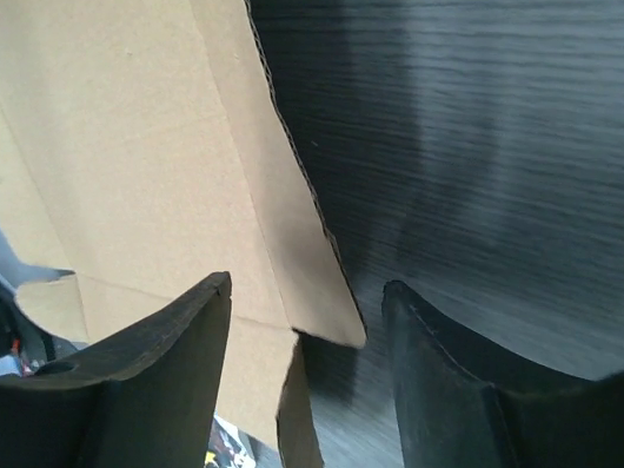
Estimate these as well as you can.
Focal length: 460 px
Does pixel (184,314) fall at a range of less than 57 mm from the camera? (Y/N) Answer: N.
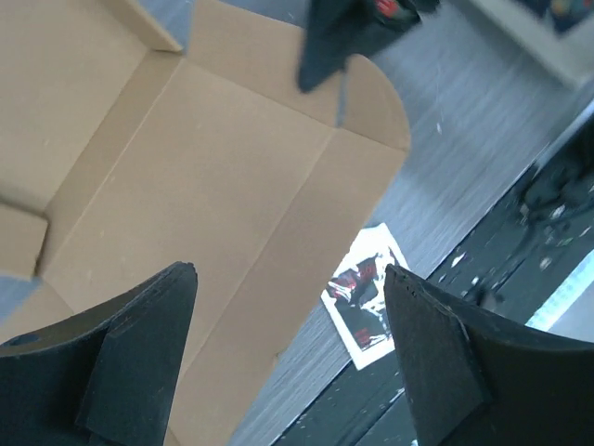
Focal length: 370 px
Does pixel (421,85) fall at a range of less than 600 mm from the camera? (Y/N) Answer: Y.
